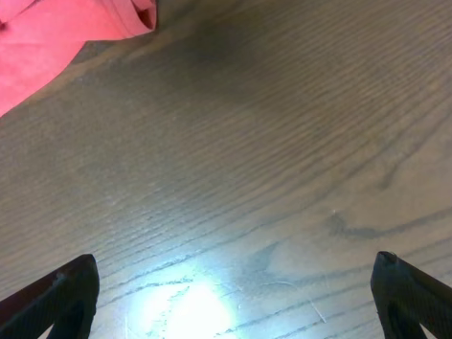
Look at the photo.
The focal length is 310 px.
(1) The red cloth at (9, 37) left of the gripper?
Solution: yes
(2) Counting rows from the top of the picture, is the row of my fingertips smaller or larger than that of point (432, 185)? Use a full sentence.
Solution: The row number is larger for the fingertips.
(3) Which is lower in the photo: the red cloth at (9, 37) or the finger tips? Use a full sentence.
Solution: In the photo, the finger tips appear lower than the red cloth at (9, 37).
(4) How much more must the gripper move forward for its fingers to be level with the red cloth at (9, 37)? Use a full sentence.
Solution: Along where the gripper points, the separation between its tips and the red cloth at (9, 37) is 181 mm.
